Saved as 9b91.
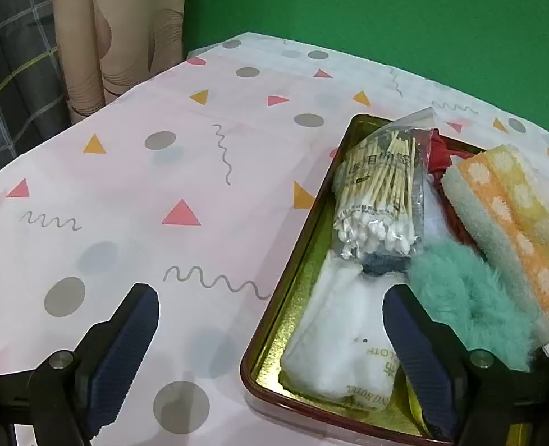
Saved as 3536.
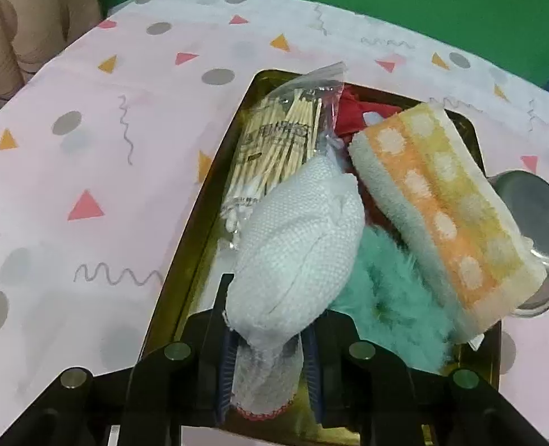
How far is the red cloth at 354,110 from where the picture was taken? 19.9 cm
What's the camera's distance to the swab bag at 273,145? 19.0 cm
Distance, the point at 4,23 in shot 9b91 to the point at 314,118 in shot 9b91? 62.6 cm
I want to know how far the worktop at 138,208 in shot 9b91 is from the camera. 25.7 cm
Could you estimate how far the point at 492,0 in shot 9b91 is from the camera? 32.8 cm
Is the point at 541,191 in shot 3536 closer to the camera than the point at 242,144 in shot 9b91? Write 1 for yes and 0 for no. 1
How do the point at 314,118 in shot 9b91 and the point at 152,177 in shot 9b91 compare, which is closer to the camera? The point at 152,177 in shot 9b91
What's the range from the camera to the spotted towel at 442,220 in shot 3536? 15.6 cm
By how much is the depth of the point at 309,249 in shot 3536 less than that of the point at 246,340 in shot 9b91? 10.5 cm
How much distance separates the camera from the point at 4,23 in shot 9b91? 42.8 cm
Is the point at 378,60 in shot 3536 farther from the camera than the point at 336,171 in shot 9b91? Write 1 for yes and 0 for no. 1
